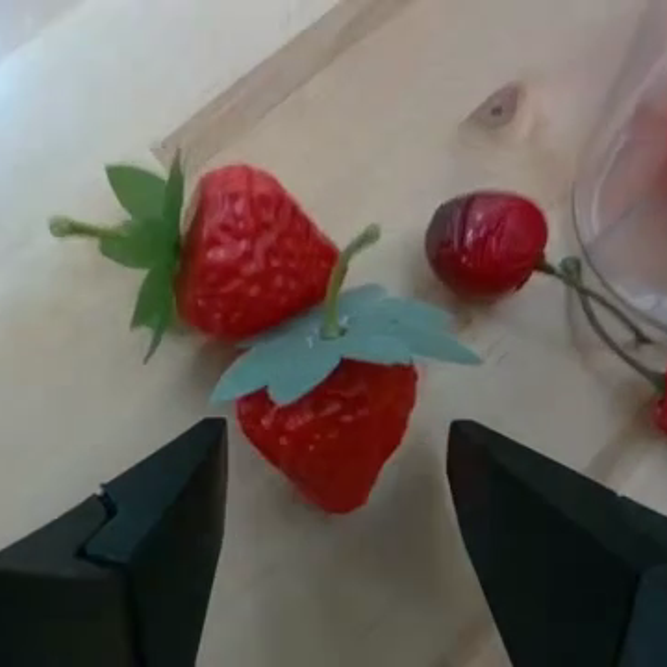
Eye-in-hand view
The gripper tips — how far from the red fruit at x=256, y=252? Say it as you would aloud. four centimetres
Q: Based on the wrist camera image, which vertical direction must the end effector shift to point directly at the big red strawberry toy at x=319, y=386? up
